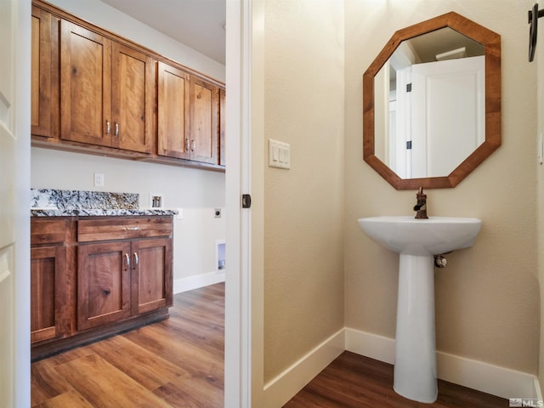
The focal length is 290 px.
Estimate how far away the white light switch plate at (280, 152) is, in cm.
130.9
